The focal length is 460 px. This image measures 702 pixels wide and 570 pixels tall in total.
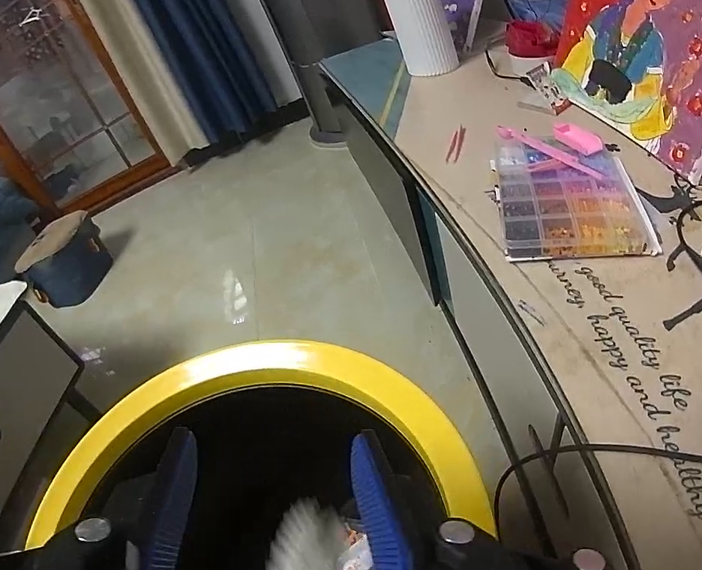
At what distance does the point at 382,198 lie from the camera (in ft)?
3.315

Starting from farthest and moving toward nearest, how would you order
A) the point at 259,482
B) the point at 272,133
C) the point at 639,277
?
the point at 272,133
the point at 639,277
the point at 259,482

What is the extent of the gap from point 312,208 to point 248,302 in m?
0.401

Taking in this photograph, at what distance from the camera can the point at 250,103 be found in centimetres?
182.6

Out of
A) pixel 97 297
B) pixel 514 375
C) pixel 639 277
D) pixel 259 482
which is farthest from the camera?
pixel 97 297

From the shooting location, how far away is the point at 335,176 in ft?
4.967

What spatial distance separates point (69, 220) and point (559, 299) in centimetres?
164.3

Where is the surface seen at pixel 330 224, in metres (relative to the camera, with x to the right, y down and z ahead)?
(-0.057, -0.172, 1.309)

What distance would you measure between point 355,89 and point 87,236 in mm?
1146

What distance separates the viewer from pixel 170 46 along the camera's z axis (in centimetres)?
152.9

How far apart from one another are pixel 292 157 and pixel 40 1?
1514mm

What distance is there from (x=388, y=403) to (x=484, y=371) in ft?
1.358

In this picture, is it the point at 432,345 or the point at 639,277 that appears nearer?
the point at 639,277

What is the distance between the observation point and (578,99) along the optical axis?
535 mm

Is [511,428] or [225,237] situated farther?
[225,237]

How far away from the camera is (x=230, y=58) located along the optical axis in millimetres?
1689

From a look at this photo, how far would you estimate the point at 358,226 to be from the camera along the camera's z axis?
4.134ft

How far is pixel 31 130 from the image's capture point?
189.2 cm

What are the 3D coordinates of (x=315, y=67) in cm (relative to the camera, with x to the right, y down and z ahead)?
(-9.9, -76.9, 149.3)

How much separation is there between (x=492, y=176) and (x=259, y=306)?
2.559 ft

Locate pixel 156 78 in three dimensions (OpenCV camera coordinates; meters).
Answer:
(-0.756, -0.871, 1.633)

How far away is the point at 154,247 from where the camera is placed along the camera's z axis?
1.554 meters

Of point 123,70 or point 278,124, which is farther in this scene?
point 278,124
